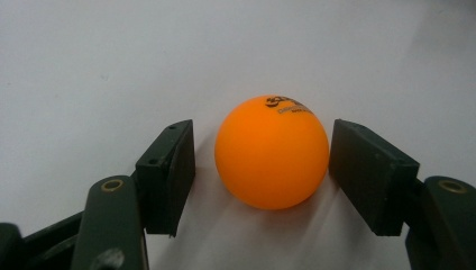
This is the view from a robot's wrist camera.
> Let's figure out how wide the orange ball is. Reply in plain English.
About 37 millimeters.
